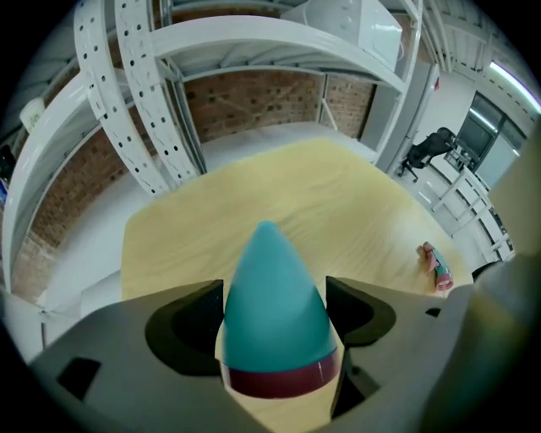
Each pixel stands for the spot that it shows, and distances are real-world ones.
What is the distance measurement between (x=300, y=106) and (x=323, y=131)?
1.079ft

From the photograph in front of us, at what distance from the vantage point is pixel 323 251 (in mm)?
160

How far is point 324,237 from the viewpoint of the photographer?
0.17m

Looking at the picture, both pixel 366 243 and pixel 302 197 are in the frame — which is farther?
pixel 302 197

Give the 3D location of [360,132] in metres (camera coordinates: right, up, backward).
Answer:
(1.123, 1.123, -1.331)

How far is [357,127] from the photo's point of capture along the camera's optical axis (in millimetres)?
1242

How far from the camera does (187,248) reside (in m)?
0.17

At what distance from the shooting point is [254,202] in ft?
0.69

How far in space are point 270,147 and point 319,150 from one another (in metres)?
0.35

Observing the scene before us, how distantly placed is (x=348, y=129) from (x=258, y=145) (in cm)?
132.1

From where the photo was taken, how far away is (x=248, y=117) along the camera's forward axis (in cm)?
72.8

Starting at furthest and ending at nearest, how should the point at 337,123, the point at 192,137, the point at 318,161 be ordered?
the point at 337,123 → the point at 192,137 → the point at 318,161

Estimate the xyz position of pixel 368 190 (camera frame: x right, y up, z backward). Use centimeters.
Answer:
(18.6, 5.3, -22.3)

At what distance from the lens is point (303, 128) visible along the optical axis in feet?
2.50

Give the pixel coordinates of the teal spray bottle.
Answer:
(270, 280)

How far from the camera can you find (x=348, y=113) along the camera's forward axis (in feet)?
3.44

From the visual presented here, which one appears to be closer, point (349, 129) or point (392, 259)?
point (392, 259)

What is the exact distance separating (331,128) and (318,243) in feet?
3.19
